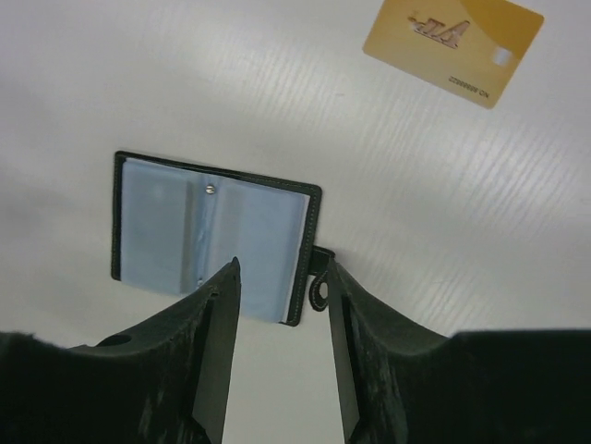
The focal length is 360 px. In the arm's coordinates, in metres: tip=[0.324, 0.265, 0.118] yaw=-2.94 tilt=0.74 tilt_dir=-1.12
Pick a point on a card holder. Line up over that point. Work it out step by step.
Card holder: at (186, 217)
Going straight down, the gripper lands at: (322, 228)
Offset right in the picture ≈ -0.098 m
Offset up in the picture ≈ 0.007 m
Picture right, in the arm's axes = (cos(yaw), sin(yaw)) = (cos(-2.94), sin(-2.94)) = (-0.980, -0.200)
Picture up, in the arm's axes = (-sin(yaw), cos(yaw)) = (0.200, -0.980)
Move = offset right × picture right + offset up × picture up = -0.098 × (-0.980, -0.200) + 0.007 × (0.200, -0.980) = (0.097, 0.013) m
Goal = tip + move = (0.324, 0.265) + (0.097, 0.013) = (0.421, 0.278) m
Length of the move = √(0.097² + 0.013²) = 0.098 m
Lined up before moving (within 0.02 m)? 0.098 ≥ 0.02, so no
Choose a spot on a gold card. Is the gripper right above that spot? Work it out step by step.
Gold card: at (466, 46)
Going straight down, the gripper lands at: (322, 228)
Offset right in the picture ≈ 0.087 m
Offset up in the picture ≈ 0.110 m
Picture right, in the arm's axes = (cos(yaw), sin(yaw)) = (cos(-2.94), sin(-2.94)) = (-0.980, -0.200)
Picture up, in the arm's axes = (-sin(yaw), cos(yaw)) = (0.200, -0.980)
Move = offset right × picture right + offset up × picture up = 0.087 × (-0.980, -0.200) + 0.110 × (0.200, -0.980) = (-0.063, -0.125) m
Goal = tip + move = (0.324, 0.265) + (-0.063, -0.125) = (0.261, 0.140) m
Length of the move = √((-0.063)² + (-0.125)²) = 0.140 m
Lined up (within 0.02 m)? 0.140 ≥ 0.02, so no
